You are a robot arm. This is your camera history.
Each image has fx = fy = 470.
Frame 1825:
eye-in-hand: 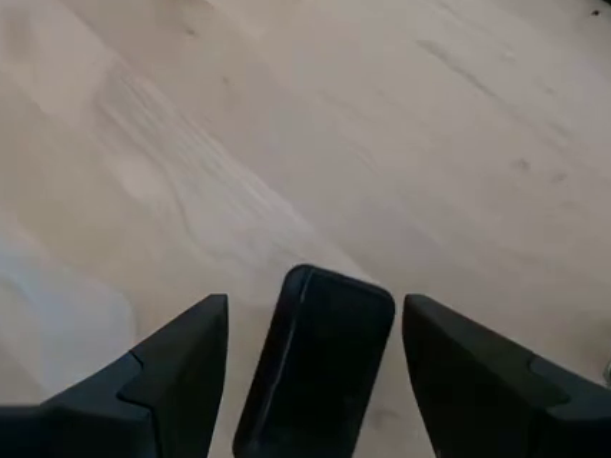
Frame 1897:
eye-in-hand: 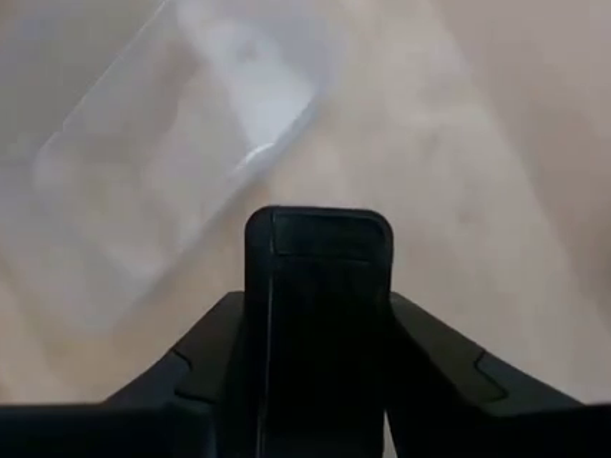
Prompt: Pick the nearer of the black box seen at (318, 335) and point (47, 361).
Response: The black box seen at (318, 335).

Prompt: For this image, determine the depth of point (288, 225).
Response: 93 millimetres.

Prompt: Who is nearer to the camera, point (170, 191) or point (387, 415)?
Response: Point (387, 415).

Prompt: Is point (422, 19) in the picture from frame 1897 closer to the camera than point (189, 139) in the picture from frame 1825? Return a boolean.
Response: False

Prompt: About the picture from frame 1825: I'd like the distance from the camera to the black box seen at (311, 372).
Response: 122 millimetres.

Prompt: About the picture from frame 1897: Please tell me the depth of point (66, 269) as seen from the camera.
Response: 305 millimetres.

